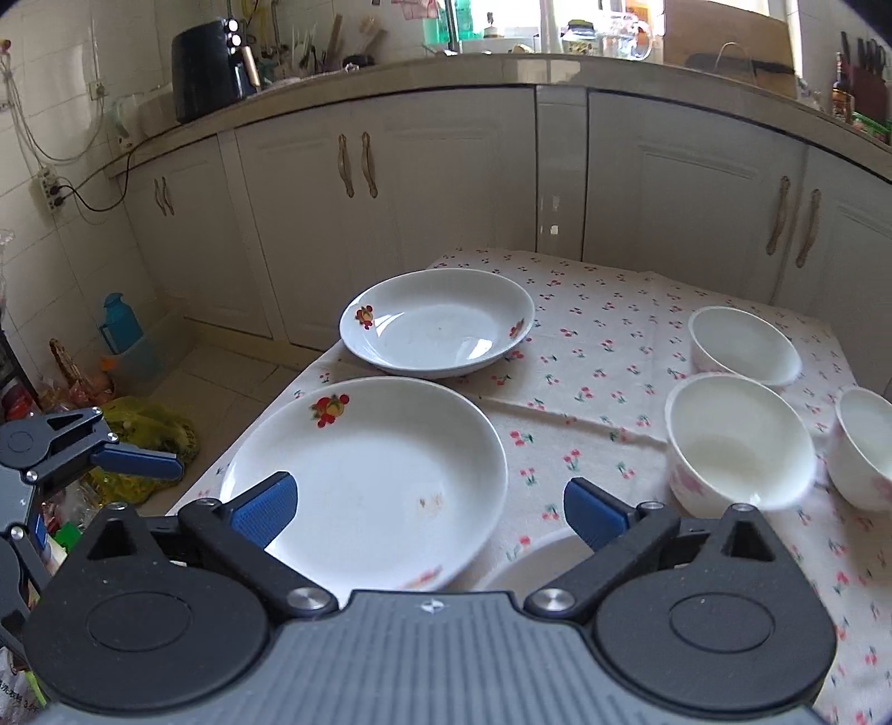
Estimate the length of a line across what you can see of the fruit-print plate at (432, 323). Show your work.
Actual span ≈ 17.7 cm
Edges: (342, 338), (534, 308)
Span in pixels = √((534 - 342)² + (338 - 308)²) = 194 px
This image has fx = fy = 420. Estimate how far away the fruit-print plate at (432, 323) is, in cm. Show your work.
Depth = focal length × actual span / span in pixels = 420 × 17.7 / 194 = 38.3 cm
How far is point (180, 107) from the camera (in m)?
0.835
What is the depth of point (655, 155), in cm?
52.5
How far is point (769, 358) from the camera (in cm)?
28.1
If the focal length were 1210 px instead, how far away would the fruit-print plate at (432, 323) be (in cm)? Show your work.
Depth = focal length × actual span / span in pixels = 1210 × 17.7 / 194 = 110.4 cm
